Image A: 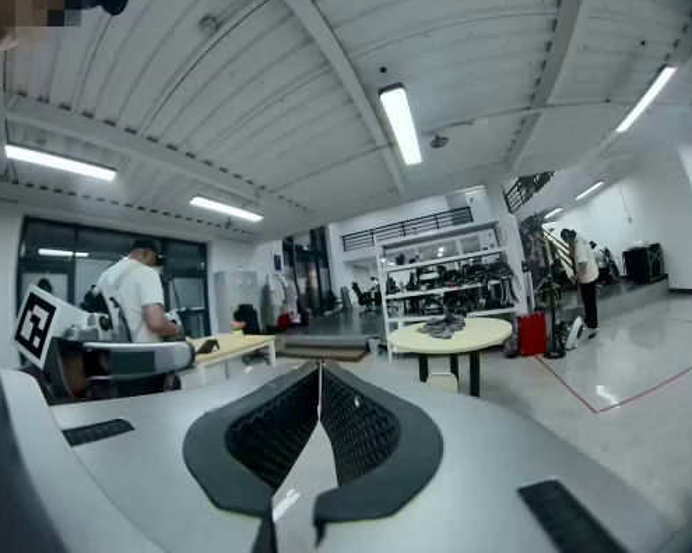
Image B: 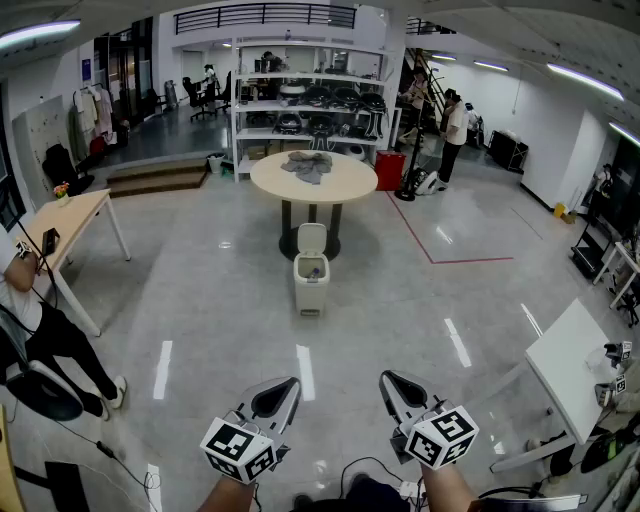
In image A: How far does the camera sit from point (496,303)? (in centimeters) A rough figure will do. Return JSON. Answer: {"estimate_cm": 266}
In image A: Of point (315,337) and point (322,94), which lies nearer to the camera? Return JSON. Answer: {"estimate": "point (322,94)"}
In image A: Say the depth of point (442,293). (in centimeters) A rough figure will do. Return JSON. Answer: {"estimate_cm": 333}
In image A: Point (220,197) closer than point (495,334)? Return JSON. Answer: {"estimate": false}
